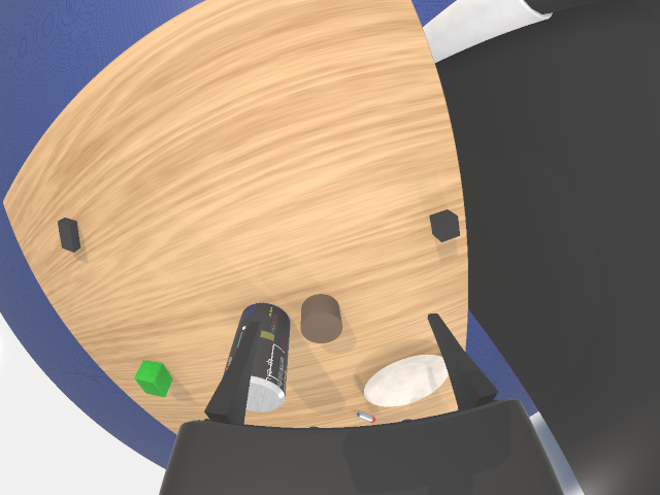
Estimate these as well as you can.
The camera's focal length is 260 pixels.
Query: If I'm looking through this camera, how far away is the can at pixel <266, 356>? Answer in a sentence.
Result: The can at pixel <266, 356> sits about 0.232m away.
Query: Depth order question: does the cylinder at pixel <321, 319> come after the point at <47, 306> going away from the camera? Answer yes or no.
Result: no
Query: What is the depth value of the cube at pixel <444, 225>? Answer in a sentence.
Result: The cube at pixel <444, 225> sits about 0.256m away.
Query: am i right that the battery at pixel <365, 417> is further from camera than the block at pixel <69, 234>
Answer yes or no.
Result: yes
